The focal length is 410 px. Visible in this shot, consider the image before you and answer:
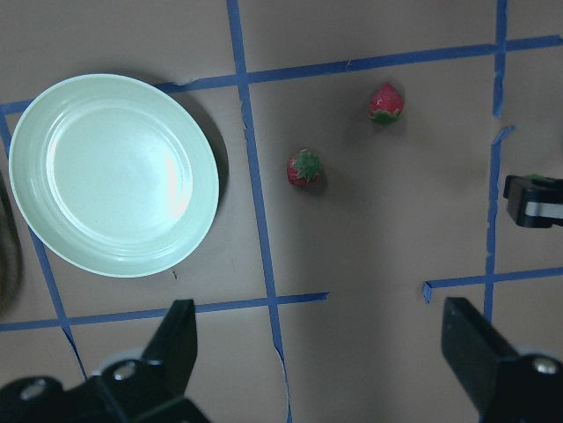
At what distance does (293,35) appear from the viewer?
0.369 metres

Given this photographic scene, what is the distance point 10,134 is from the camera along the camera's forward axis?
0.396 metres

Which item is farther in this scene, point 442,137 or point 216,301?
point 216,301

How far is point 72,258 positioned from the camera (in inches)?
16.29

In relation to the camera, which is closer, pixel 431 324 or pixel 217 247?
pixel 217 247

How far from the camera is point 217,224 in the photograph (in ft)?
1.396

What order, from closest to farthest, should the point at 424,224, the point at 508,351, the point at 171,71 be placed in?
1. the point at 508,351
2. the point at 171,71
3. the point at 424,224

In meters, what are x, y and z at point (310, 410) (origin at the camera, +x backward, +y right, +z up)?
(-0.503, 0.027, -0.245)

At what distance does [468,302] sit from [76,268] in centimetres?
41.9

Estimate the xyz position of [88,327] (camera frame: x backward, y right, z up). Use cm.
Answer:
(-46.4, -22.6, -13.3)

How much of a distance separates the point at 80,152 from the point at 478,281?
1.413 feet

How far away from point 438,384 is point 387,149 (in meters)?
0.294

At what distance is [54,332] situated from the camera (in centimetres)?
46.7

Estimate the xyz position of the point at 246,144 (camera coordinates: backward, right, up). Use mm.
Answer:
(-400, -41, 63)

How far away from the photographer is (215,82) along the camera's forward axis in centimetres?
38.1

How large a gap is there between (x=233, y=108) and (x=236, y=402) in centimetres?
34.6

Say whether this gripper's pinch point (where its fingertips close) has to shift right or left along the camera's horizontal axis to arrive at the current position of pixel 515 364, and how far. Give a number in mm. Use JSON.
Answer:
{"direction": "right", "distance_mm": 46}

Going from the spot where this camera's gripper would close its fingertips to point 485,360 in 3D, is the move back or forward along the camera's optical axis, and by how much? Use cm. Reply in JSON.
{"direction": "back", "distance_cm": 4.7}

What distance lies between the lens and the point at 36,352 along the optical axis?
0.475 metres

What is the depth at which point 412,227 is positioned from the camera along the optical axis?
427 millimetres

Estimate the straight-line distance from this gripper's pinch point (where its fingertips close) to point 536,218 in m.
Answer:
0.187

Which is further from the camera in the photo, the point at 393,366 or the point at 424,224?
the point at 393,366

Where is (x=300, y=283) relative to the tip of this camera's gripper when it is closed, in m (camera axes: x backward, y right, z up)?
(-0.288, 0.001, -0.041)

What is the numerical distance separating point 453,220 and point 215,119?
260mm

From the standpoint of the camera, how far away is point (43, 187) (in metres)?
0.400

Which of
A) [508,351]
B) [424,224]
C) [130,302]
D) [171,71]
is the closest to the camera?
[508,351]

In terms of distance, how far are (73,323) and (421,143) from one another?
1.391 feet
